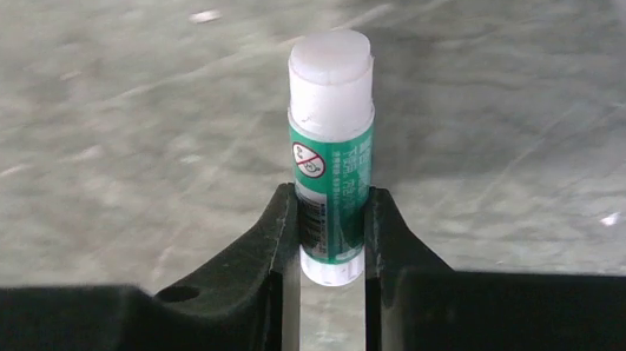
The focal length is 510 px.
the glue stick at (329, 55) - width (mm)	17
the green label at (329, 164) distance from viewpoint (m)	0.114
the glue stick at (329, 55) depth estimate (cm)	10.3
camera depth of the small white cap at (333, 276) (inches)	5.5
